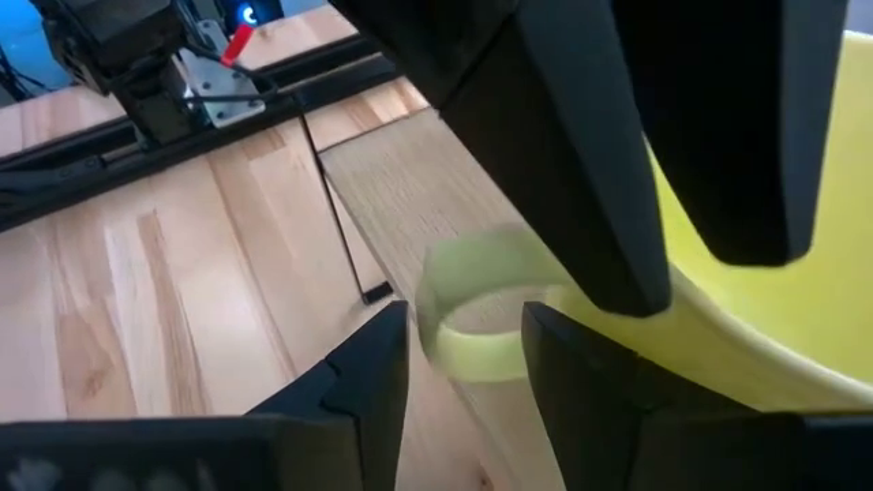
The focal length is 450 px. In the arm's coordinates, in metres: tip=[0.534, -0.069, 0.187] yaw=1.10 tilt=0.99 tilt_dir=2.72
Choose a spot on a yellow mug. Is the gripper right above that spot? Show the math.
Yellow mug: at (778, 362)
Spot straight below the gripper: (477, 318)
Gap right in the picture ≈ 0.040 m
Gap up in the picture ≈ -0.027 m
Picture right, in the arm's axes = (cos(yaw), sin(yaw)) = (cos(1.10), sin(1.10)) = (0.454, 0.891)
Picture up, in the arm's axes = (-sin(yaw), cos(yaw)) = (-0.891, 0.454)
Move = gap right · picture right + gap up · picture up = 0.040 · (0.454, 0.891) + (-0.027) · (-0.891, 0.454) = (0.042, 0.023) m
New position = tip + move = (0.534, -0.069) + (0.042, 0.023) = (0.576, -0.046) m
Length of the move = √(0.042² + 0.023²) = 0.048 m
Lined up (within 0.02 m)? 0.048 ≥ 0.02, so no
